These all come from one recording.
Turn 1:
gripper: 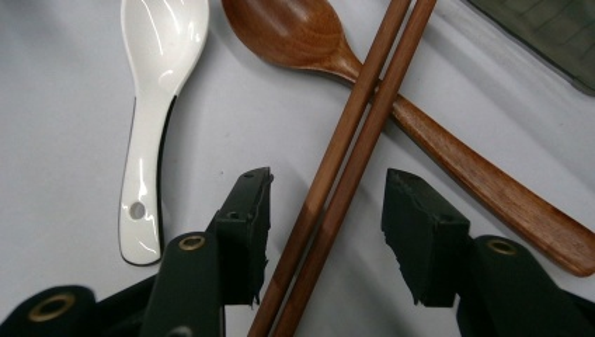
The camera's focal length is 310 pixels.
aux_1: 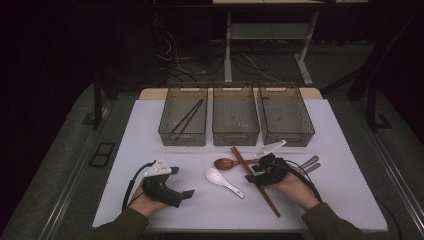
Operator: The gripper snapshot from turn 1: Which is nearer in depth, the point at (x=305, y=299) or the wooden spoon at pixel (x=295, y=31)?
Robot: The point at (x=305, y=299)
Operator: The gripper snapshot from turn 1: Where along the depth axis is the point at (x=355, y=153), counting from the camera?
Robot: Roughly 0.107 meters
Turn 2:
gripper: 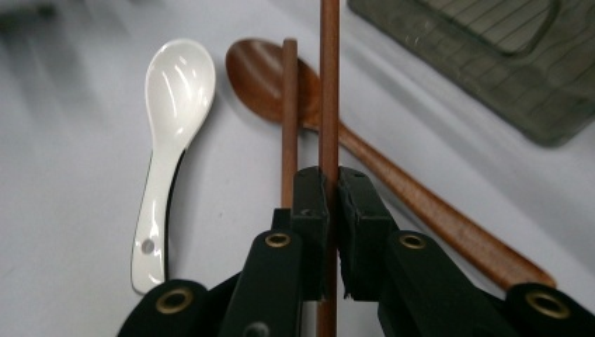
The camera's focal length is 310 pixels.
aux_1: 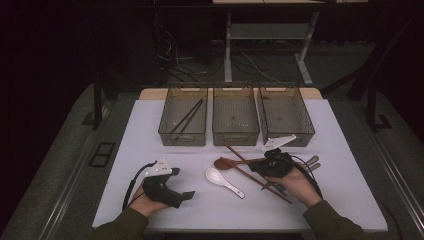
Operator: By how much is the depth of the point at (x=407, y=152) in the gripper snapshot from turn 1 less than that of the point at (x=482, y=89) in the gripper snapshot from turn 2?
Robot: 0.028 meters
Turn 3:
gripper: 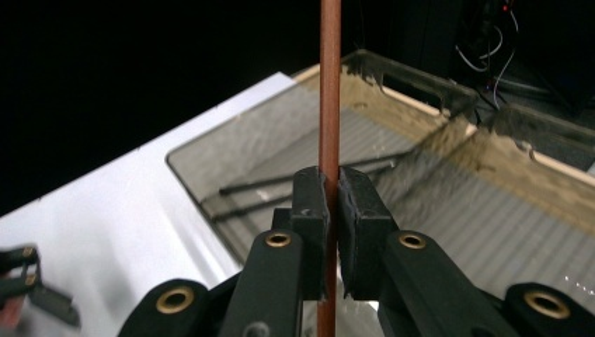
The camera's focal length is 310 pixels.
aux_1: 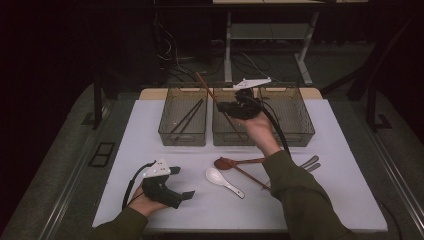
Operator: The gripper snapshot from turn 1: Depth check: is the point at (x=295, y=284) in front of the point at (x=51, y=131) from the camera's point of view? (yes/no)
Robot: Yes
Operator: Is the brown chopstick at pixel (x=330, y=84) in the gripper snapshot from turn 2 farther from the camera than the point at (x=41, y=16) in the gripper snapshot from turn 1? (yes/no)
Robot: No
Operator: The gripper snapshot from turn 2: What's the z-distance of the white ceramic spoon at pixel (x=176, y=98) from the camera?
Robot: Roughly 0.165 meters
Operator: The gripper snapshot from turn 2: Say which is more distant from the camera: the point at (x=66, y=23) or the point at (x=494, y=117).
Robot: The point at (x=66, y=23)
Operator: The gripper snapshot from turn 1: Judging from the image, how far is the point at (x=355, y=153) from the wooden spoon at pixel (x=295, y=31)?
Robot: Roughly 0.062 meters
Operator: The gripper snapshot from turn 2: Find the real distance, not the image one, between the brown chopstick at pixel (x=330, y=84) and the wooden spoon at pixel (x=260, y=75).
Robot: Roughly 0.078 meters
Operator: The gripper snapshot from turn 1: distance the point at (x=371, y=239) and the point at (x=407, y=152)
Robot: Roughly 0.038 meters
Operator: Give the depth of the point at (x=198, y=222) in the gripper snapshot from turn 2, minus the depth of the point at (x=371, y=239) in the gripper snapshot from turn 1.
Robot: 0.035 meters
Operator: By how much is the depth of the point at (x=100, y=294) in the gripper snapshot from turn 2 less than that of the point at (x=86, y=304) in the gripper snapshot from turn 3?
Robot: 0.135 meters
